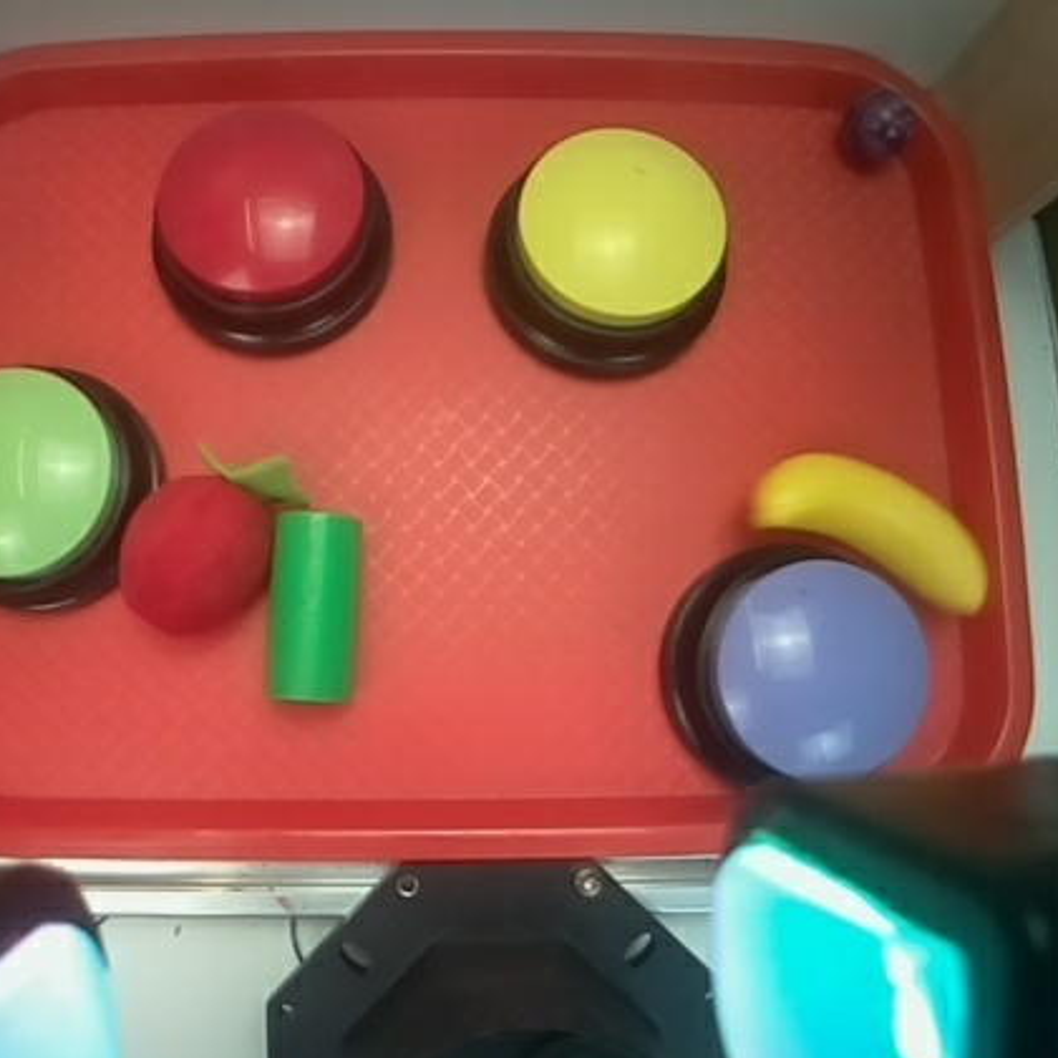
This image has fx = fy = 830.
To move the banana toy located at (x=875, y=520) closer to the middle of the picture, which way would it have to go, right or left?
left

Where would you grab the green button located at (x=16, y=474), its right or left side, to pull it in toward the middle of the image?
right

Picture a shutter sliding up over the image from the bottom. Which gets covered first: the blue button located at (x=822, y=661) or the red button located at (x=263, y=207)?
the blue button

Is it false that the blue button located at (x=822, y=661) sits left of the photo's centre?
yes

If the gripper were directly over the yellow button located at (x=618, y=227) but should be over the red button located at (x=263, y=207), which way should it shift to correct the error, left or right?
left

